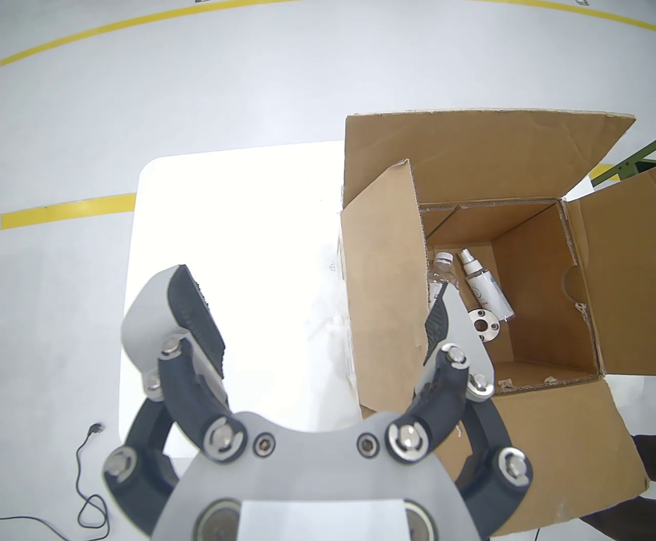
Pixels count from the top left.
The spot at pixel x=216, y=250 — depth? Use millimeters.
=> 475 mm
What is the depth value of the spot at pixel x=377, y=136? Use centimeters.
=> 22.8 cm
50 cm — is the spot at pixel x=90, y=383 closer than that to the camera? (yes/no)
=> no
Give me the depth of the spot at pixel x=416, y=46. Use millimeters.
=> 1388 mm
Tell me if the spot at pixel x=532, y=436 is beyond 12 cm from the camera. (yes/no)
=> yes
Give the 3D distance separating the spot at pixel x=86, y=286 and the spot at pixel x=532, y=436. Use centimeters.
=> 157.5 cm
